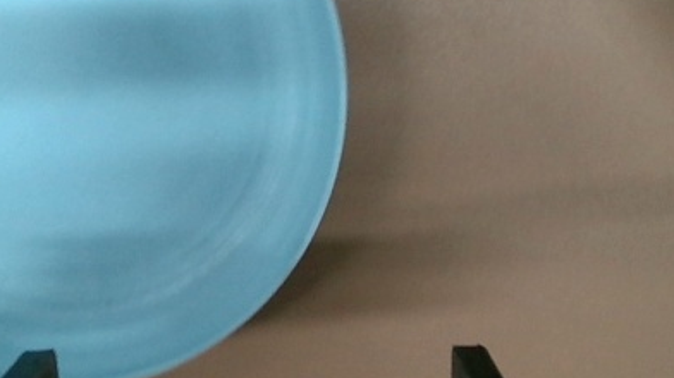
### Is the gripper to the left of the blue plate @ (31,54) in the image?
No.

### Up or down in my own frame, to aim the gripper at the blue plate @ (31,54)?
Up.

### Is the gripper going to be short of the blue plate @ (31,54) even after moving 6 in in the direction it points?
No.

